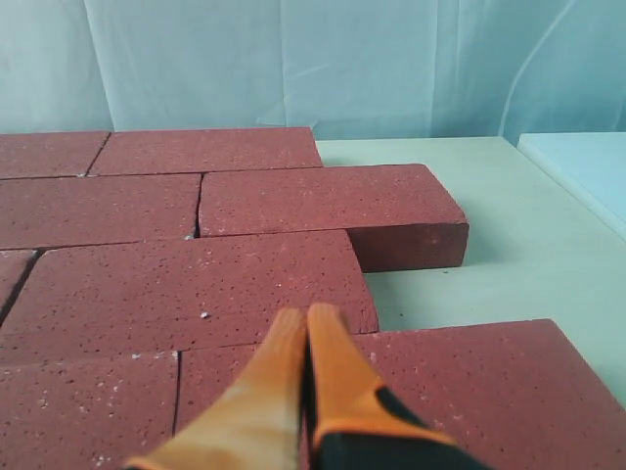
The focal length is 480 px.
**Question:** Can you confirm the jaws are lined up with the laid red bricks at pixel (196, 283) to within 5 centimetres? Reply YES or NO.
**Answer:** NO.

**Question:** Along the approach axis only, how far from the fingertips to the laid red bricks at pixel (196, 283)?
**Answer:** 20.4 centimetres.

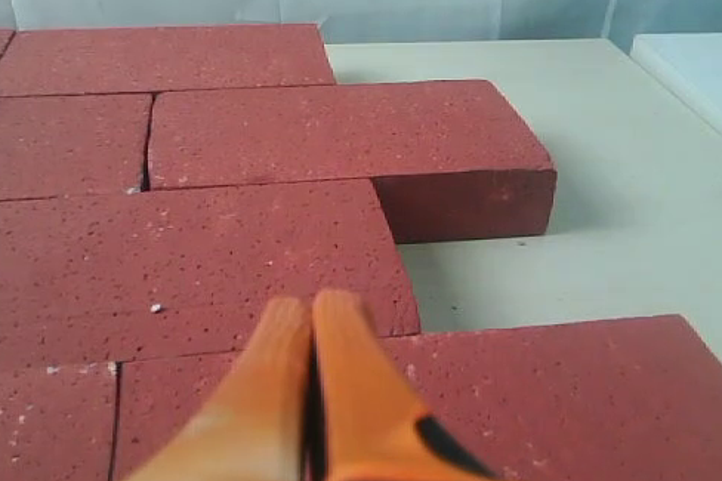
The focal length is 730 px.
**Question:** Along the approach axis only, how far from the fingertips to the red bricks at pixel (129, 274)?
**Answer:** 19.3 centimetres.

